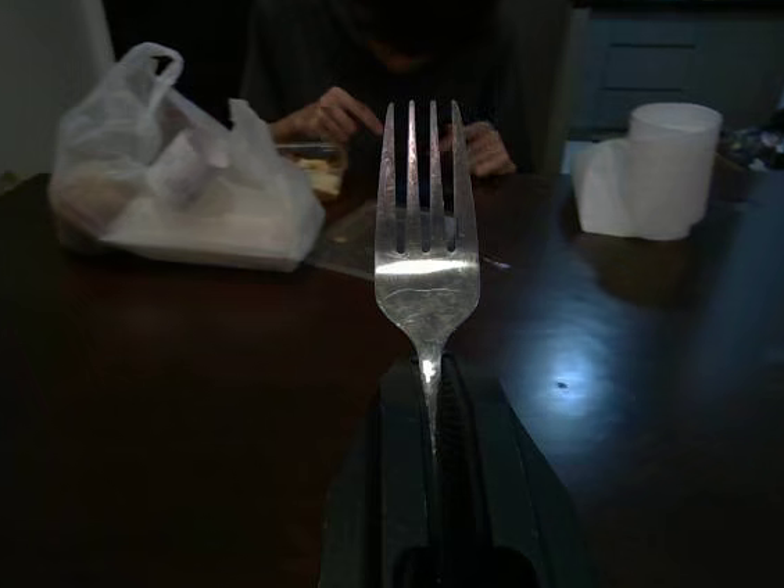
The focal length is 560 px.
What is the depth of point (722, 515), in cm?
25.0
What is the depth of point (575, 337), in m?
0.383
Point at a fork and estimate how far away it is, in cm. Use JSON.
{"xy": [425, 265], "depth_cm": 12.3}
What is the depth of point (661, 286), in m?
0.446
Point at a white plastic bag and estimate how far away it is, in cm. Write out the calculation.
Pixel: (153, 180)
Opposite edges: (58, 140), (294, 167)
Span in the image = sqrt((294 - 58)**2 + (167 - 140)**2) = 238 px
Actual span ~ 20.6 cm
Depth = focal length * actual span / span in the image = 560 * 20.6 / 238 = 48.5 cm
